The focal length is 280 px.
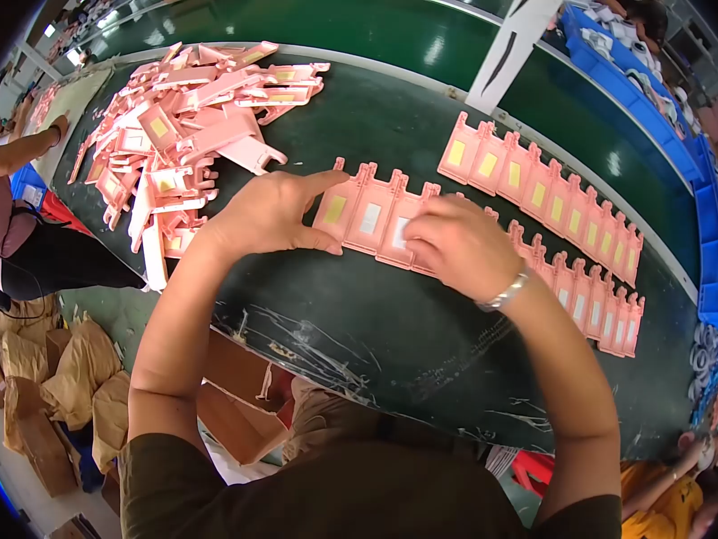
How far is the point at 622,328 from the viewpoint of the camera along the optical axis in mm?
282

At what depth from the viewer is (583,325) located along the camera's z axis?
0.934 feet

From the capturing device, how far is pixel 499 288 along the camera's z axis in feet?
0.645

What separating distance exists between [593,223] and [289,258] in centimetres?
43.3

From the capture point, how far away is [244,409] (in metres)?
1.067

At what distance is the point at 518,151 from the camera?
1.002 ft

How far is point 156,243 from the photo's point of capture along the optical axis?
286mm

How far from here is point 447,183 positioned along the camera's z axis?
311mm

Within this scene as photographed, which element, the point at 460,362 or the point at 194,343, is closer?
the point at 194,343

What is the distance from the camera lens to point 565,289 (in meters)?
0.294

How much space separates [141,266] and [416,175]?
0.395m

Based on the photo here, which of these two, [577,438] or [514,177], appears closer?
[577,438]

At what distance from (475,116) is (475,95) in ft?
0.102

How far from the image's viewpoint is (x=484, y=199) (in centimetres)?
30.3

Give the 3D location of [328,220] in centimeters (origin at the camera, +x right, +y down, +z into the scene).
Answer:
(-3.4, -5.4, 30.3)

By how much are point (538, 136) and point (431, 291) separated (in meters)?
0.293

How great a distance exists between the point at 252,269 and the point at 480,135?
33.4 centimetres

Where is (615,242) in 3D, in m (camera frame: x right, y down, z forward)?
(0.406, -0.046, 0.293)

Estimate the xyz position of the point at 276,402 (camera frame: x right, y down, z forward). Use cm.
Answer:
(-17.2, 27.4, 50.6)

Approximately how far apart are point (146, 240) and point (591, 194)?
633 millimetres
